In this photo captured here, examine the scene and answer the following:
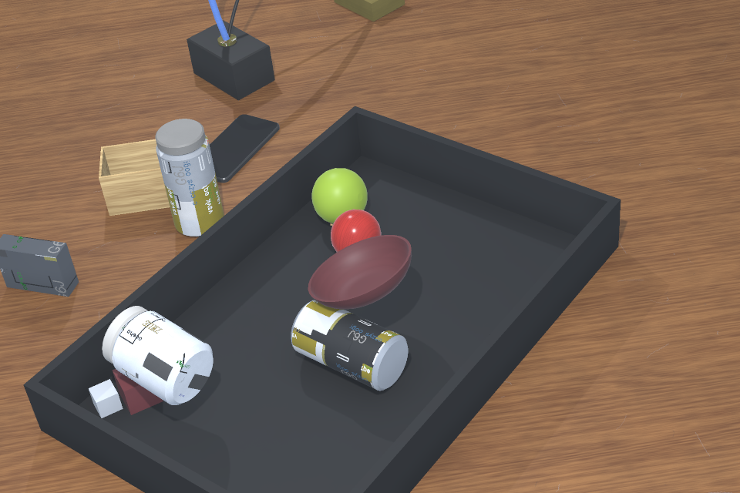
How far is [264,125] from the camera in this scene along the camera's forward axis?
6.008 feet

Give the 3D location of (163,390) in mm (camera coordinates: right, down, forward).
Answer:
(-219, 153, 1355)

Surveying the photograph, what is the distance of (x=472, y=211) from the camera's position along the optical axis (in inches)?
65.13

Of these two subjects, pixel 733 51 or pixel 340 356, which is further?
pixel 733 51

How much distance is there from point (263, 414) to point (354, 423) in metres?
0.103

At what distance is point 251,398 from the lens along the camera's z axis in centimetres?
144.0

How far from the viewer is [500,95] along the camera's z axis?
185.2 cm

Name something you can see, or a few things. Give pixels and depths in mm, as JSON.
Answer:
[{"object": "bowl", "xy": [361, 273], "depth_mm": 1501}]

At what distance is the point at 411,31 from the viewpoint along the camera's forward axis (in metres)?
2.005

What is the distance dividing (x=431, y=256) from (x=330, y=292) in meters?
0.172

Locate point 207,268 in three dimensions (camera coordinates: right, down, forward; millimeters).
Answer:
(-198, 27, 1567)

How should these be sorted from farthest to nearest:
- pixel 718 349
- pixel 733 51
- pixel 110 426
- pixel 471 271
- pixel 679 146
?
pixel 733 51, pixel 679 146, pixel 471 271, pixel 718 349, pixel 110 426

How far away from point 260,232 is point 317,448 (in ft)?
1.172

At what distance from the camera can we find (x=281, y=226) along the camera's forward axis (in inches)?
65.59

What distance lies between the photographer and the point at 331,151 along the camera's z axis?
1.701 m

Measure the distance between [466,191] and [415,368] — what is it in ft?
1.039

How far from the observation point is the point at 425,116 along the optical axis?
1828 mm

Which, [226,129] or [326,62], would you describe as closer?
[226,129]
